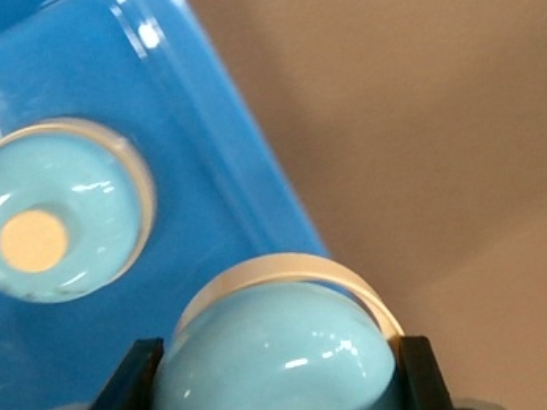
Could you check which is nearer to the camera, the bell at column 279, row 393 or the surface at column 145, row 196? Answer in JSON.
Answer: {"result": "bell at column 279, row 393"}
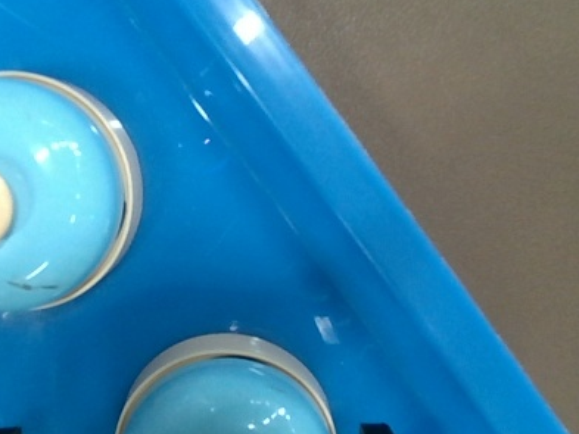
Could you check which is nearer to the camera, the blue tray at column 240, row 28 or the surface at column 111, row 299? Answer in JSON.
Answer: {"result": "blue tray at column 240, row 28"}
